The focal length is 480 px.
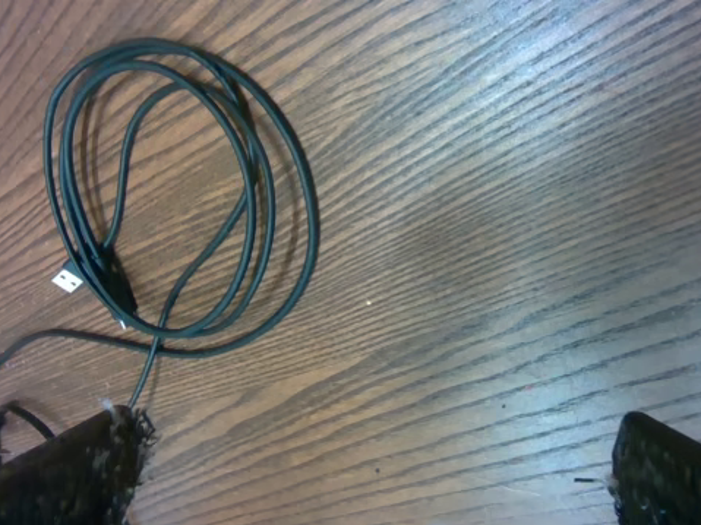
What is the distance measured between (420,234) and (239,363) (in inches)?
4.87

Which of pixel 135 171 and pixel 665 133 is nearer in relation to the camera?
pixel 665 133

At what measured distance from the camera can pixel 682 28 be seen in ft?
0.426

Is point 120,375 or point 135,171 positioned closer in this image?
point 135,171

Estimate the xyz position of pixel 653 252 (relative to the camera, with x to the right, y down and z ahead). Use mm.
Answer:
(101, -3, 151)

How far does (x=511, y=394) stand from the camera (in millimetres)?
189

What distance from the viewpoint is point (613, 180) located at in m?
0.150

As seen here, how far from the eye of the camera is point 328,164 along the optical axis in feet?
0.634

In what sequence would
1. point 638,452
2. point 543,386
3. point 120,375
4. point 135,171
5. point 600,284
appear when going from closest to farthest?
point 638,452
point 600,284
point 543,386
point 135,171
point 120,375

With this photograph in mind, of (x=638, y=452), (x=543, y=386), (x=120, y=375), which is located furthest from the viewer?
(x=120, y=375)

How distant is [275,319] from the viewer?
227mm

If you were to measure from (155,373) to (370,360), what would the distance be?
0.458 feet

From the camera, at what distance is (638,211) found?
0.149m

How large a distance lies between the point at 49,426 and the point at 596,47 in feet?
1.315

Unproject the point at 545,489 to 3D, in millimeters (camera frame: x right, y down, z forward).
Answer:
(83, 97, 195)

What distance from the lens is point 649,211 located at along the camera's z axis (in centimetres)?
14.8

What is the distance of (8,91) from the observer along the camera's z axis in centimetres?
26.1

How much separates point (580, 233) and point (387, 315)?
3.31 inches

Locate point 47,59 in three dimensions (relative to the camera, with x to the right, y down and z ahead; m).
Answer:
(-0.147, -0.100, 0.242)

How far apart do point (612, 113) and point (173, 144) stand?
183 mm

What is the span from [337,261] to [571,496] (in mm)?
140

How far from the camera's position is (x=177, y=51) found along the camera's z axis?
0.202m
